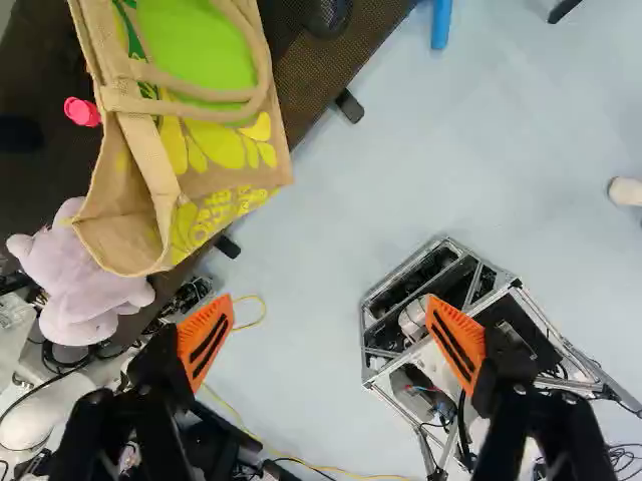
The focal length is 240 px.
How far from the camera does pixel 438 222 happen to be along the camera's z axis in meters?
1.128

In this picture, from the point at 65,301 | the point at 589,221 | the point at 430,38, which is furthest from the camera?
the point at 589,221

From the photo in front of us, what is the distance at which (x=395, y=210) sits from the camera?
3.707 feet

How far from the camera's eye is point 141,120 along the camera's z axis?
232mm

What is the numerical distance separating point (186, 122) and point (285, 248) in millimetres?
911

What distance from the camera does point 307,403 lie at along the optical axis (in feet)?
4.937

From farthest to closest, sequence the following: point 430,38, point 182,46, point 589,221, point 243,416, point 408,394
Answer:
1. point 243,416
2. point 589,221
3. point 430,38
4. point 408,394
5. point 182,46

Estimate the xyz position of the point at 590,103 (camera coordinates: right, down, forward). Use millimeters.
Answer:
(1073, -602, 931)

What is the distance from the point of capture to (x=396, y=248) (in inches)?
46.48

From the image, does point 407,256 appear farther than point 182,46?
Yes

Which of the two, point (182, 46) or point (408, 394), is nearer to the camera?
point (182, 46)

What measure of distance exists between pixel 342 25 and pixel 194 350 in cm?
53.1

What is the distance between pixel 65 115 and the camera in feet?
1.595

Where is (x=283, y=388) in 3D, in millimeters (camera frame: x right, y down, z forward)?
(-284, 860, 1484)

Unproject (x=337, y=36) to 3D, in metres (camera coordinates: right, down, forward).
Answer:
(0.015, -0.373, 0.413)

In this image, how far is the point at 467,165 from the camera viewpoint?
41.09 inches

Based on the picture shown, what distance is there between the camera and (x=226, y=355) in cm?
144.1

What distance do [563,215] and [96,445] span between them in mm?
1531

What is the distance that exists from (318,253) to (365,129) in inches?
23.80

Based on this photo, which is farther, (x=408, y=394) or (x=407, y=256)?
(x=407, y=256)

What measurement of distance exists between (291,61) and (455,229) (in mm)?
1000

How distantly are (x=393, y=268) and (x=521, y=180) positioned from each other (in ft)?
2.215

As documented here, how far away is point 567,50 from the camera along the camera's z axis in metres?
0.885
